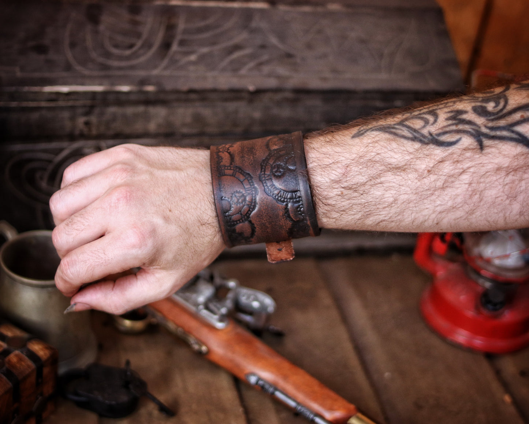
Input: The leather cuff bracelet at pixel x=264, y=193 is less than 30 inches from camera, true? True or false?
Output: True
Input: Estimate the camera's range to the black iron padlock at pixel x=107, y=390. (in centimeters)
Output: About 45.2 centimeters
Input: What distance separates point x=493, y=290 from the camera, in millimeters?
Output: About 555 millimeters
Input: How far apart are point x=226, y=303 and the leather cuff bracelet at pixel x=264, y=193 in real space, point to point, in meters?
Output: About 0.123 meters
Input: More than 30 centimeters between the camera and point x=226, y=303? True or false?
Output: True
